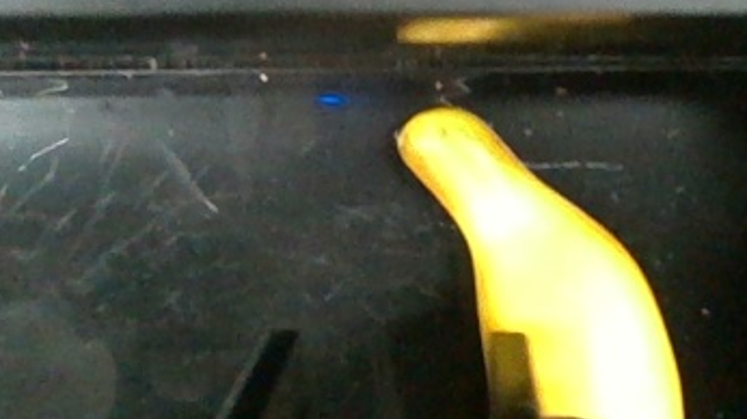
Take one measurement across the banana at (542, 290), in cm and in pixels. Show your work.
Actual size ~ 3.1 cm
Edge pixels: (486, 333), (615, 237)
Size in pixels = sqrt((615 - 486)**2 + (333 - 237)**2) = 161 px
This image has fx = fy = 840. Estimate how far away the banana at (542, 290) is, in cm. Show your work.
Distance from the camera = focal length * actual size / size in pixels = 840 * 3.1 / 161 = 16.2 cm
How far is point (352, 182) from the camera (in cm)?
18.5
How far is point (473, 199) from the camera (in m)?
0.168
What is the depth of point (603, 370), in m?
0.148
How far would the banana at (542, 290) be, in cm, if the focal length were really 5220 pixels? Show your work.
Distance from the camera = focal length * actual size / size in pixels = 5220 * 3.1 / 161 = 100.5 cm
